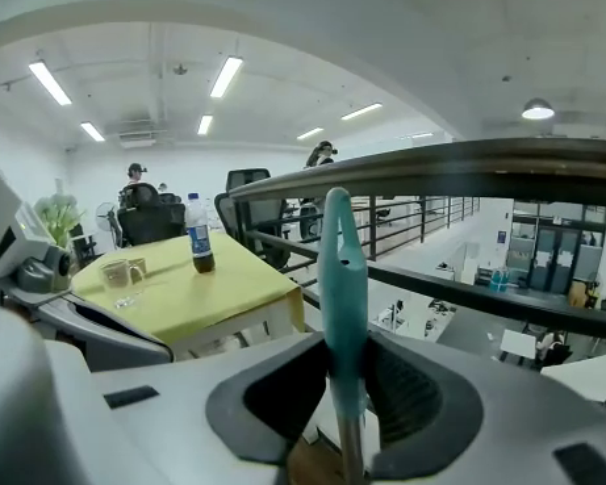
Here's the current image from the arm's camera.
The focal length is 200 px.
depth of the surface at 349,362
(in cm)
9.3
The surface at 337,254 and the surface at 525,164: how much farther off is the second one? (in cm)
4.8
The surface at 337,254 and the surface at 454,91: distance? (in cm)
386.7
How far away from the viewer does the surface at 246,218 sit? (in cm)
109.1
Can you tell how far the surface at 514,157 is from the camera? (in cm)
14.2
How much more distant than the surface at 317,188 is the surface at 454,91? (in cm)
159.3
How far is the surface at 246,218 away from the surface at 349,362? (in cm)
106.9
